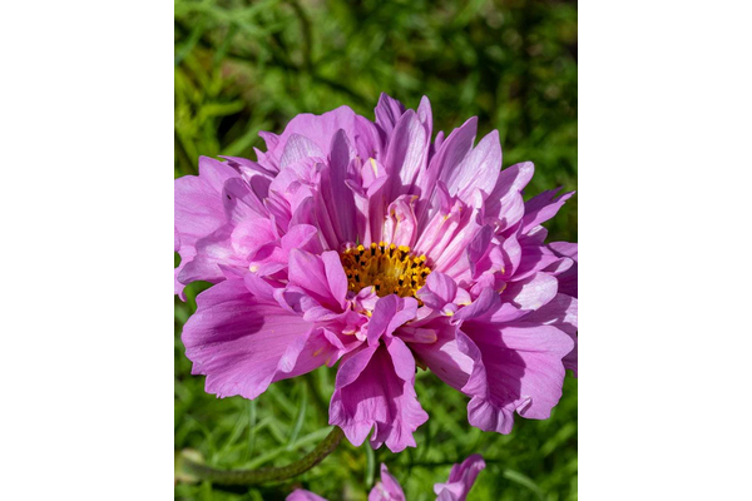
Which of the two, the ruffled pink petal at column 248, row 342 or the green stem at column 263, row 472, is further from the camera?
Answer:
green stem
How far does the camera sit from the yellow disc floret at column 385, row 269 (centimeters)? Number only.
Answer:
22.0
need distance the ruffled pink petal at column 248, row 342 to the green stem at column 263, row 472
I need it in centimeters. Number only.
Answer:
4.7
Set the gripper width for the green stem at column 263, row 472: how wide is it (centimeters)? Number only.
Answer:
0.3
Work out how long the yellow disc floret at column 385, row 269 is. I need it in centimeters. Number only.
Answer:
1.7
